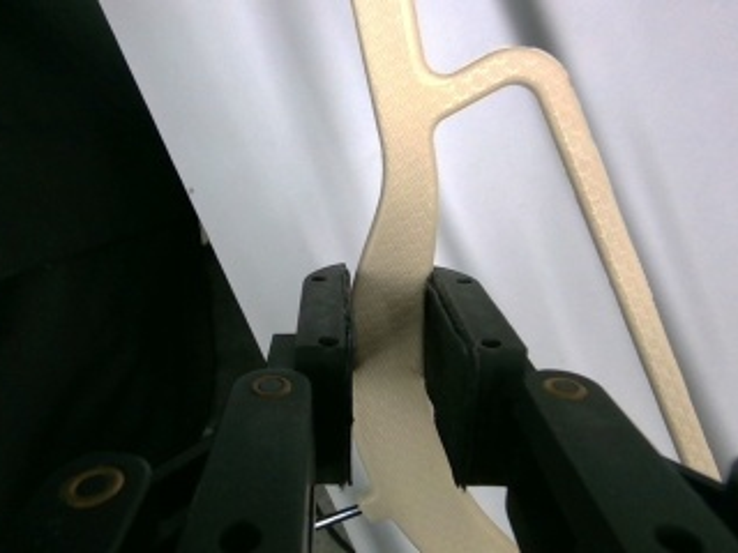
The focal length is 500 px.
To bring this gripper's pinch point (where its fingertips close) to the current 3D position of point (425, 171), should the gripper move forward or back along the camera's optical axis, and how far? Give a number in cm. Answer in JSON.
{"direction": "back", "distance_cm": 2.9}

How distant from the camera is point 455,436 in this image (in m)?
0.076

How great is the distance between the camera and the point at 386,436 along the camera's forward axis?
0.093 m

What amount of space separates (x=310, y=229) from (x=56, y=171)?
0.378 feet

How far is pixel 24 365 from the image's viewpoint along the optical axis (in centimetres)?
19.6

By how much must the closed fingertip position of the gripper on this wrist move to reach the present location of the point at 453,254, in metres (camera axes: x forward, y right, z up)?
(0.073, 0.028, 0.014)

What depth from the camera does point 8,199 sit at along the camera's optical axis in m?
0.190

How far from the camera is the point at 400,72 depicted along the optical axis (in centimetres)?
7.9

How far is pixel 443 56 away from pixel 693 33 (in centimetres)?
8.3

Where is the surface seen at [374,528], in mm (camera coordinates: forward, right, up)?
(204, 2, -103)

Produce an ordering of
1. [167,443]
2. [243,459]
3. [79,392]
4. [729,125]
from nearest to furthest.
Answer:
[243,459] < [729,125] < [79,392] < [167,443]

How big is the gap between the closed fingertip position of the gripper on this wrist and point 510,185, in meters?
0.093

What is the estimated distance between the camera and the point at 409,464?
0.094 meters

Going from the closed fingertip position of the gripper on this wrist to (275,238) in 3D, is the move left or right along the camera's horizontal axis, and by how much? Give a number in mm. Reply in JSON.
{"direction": "left", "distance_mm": 37}

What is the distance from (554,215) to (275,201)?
3.97 inches

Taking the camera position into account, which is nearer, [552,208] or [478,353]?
[478,353]

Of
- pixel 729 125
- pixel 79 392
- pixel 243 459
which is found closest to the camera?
pixel 243 459

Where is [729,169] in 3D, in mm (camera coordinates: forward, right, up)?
(182, 127, 38)

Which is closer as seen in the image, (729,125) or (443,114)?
(443,114)

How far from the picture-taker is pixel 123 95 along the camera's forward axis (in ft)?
0.754

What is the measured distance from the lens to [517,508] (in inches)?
2.75

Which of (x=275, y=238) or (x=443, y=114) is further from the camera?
(x=275, y=238)

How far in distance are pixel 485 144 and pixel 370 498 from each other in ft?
0.422

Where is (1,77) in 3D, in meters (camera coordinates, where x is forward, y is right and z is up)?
(0.198, -0.152, 0.083)

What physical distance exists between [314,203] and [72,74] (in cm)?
13.5

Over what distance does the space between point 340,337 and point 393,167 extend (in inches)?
1.18

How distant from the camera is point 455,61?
0.569 feet
